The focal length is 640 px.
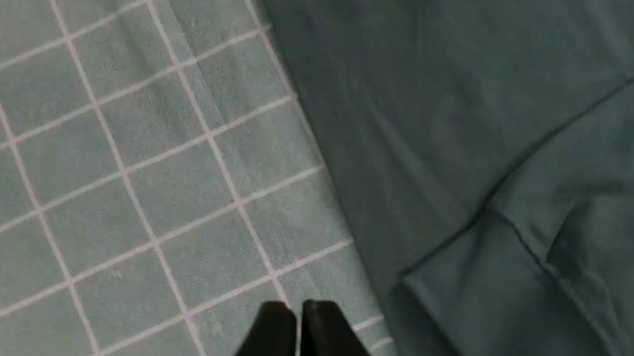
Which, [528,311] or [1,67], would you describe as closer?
[528,311]

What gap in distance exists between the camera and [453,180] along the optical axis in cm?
31.5

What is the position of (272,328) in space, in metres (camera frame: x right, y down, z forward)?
(-0.007, 0.024, 0.100)

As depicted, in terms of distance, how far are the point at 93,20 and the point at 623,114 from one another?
0.270 meters

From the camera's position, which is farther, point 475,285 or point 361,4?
point 361,4

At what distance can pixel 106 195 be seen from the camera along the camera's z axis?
12.63 inches

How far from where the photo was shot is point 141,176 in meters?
0.321

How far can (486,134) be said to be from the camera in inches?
12.52

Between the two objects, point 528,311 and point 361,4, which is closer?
point 528,311

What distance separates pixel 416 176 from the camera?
316 mm

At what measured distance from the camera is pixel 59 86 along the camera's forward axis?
330 millimetres

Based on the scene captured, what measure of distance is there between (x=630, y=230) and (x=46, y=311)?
11.20 inches

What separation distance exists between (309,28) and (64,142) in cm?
13.9

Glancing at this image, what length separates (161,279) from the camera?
12.36 inches

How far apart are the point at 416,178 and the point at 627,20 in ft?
0.423

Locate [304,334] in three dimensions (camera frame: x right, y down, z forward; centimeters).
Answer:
(-0.2, 2.5, 10.2)

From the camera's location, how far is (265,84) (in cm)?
32.6

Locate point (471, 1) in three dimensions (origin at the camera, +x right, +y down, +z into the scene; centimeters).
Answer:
(7.7, -8.9, 32.8)

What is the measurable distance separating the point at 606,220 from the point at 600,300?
1.47 inches

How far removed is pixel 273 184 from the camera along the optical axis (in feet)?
1.043

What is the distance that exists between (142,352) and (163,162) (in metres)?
0.095
